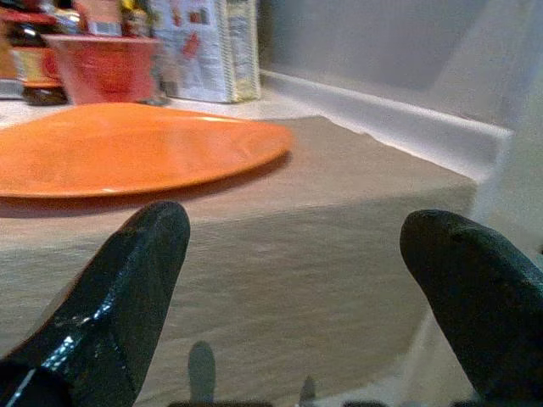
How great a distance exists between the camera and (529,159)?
25.9 centimetres

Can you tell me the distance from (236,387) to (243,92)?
1.319 feet

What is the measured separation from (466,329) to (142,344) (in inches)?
2.78

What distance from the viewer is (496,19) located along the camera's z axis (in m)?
0.243

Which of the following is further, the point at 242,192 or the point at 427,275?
the point at 242,192

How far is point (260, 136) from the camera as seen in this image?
293 millimetres

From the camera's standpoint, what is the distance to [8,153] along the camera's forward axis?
228 millimetres

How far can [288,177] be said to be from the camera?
23.6cm

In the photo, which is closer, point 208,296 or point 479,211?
point 208,296

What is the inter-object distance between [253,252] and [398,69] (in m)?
0.248

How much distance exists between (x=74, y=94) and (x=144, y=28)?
16.9cm

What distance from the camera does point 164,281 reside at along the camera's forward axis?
8.4cm

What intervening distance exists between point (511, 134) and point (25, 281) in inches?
12.04

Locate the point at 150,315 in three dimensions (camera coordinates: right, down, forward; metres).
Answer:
(-0.027, 0.025, 0.075)

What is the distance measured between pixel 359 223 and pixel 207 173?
0.099 m

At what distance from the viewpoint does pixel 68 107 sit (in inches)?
18.37

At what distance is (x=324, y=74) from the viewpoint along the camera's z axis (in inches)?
18.29

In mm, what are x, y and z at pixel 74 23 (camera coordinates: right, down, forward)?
(-243, -215, 415)

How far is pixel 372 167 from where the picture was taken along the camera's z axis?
263 mm

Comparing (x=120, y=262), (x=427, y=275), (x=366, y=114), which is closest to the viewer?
(x=120, y=262)

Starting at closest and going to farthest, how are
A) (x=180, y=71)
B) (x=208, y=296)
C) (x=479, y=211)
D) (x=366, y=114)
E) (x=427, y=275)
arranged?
1. (x=427, y=275)
2. (x=208, y=296)
3. (x=479, y=211)
4. (x=366, y=114)
5. (x=180, y=71)

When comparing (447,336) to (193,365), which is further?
(193,365)

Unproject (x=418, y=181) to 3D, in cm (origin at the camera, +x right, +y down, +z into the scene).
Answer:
(10.1, -1.3, 24.0)
